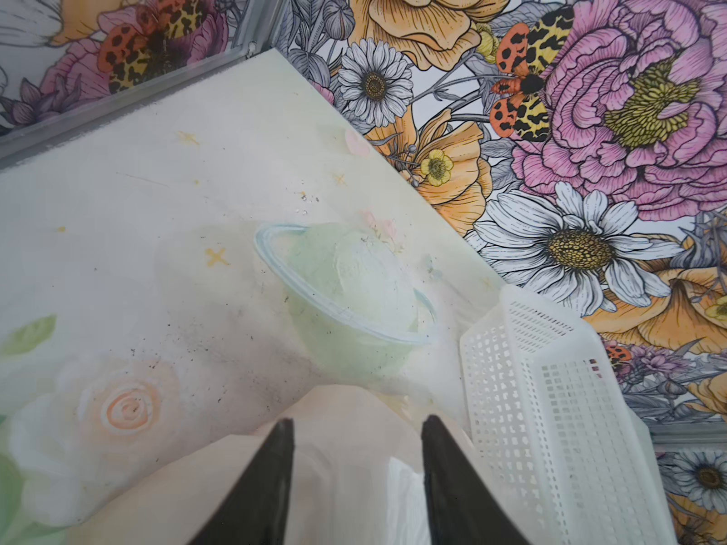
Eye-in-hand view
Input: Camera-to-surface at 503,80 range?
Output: The depth is 43.4 cm.
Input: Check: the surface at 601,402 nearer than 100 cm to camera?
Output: yes
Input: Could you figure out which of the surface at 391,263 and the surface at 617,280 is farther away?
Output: The farther one is the surface at 617,280.
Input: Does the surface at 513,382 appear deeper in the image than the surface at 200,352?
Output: yes
